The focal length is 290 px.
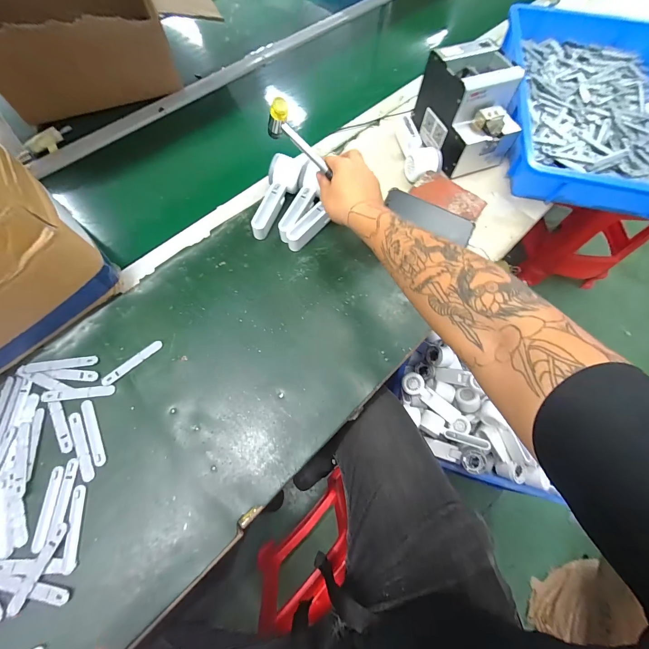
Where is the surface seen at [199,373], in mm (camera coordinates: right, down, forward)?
(-192, 75, 451)

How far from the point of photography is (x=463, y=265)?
0.950 ft

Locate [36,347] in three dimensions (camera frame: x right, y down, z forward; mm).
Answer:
(-422, 34, 429)

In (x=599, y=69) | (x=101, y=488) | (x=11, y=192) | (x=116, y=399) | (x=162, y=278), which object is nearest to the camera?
(x=11, y=192)

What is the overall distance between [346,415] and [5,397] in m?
0.487

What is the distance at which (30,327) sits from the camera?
0.393 metres

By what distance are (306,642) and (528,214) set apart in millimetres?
778

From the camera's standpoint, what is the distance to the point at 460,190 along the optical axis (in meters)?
0.548

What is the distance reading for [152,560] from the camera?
36.2 cm

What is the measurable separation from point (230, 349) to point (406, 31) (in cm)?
167.7

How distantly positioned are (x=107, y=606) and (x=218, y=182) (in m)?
0.928

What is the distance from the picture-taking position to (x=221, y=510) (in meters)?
0.385

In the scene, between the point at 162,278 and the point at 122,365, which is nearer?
the point at 122,365

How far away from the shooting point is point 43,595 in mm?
340

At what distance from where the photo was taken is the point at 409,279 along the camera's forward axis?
13.16 inches

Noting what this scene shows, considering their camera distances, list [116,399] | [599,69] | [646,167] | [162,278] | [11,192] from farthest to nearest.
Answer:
[599,69], [646,167], [162,278], [116,399], [11,192]

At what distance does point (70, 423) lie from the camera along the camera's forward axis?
412 mm

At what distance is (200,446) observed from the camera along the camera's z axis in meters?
0.410

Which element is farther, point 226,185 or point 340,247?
point 226,185

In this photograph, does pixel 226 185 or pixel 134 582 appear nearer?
pixel 134 582

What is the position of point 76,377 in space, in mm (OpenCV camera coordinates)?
(-365, 78, 432)

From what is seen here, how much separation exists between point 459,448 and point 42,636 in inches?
30.74

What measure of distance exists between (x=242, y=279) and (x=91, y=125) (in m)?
0.521
